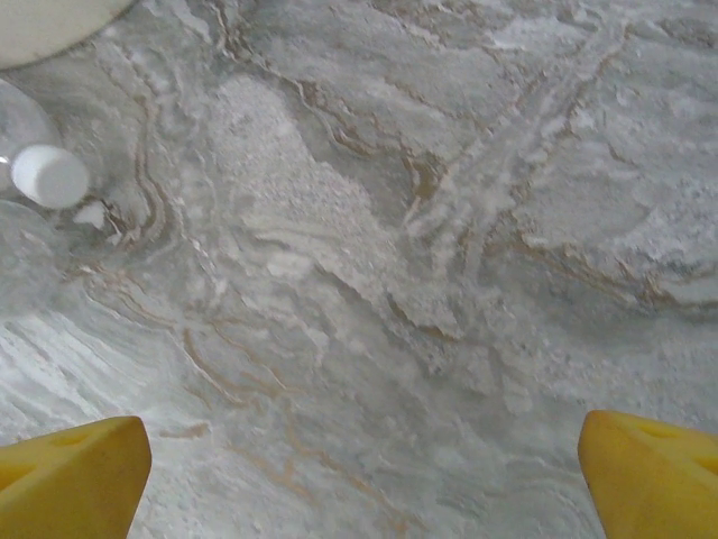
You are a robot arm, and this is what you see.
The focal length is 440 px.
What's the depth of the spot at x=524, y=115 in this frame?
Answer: 243 mm
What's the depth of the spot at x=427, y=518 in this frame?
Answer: 171 mm
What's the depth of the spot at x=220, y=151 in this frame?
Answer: 267 mm
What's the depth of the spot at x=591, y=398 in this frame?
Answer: 180 mm
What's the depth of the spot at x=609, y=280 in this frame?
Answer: 199 mm
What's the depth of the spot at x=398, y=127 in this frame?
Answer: 253 mm
